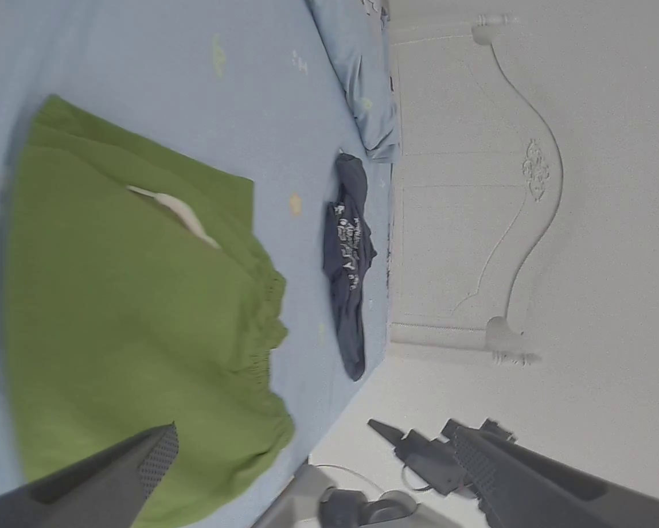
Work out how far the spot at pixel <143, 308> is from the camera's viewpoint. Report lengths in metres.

0.163

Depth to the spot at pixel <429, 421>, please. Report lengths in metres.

1.104

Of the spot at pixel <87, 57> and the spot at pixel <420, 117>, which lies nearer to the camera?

spot at pixel <87, 57>

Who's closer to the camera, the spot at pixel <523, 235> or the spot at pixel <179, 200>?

spot at pixel <179, 200>

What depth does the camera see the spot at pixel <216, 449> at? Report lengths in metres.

0.186

